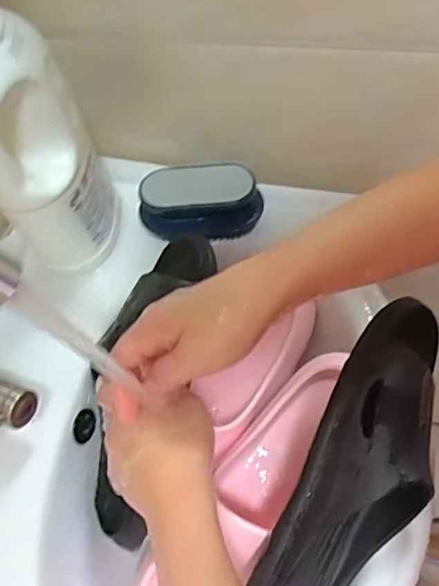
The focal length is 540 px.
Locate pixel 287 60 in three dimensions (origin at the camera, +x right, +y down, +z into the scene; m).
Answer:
(0.053, -0.179, 0.420)

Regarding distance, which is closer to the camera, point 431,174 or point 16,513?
point 431,174

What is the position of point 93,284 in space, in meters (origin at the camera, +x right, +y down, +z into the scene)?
(-0.115, -0.008, 0.507)

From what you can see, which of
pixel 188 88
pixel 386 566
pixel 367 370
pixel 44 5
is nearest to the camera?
pixel 367 370

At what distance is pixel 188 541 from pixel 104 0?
366 mm

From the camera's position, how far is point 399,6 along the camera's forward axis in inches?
14.42

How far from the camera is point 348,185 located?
0.528 m

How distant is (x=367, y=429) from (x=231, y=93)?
0.963ft

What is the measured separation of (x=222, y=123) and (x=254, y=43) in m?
0.087

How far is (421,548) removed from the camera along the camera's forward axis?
0.375 m

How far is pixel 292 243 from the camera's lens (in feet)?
0.969

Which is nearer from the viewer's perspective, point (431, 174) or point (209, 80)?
point (431, 174)

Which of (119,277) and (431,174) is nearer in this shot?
(431,174)

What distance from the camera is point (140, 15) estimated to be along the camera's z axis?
1.331 ft

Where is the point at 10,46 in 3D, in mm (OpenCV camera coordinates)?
(-127, -150, 343)

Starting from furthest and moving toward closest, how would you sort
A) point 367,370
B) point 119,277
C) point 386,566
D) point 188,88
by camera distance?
1. point 119,277
2. point 188,88
3. point 386,566
4. point 367,370

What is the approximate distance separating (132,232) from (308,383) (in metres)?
0.224

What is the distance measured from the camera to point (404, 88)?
42.7cm

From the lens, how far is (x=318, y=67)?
0.422 m

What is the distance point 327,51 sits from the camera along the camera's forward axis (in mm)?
407

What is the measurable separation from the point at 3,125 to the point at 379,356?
0.947ft

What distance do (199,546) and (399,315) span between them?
0.192 meters

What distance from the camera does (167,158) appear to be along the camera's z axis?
21.26 inches
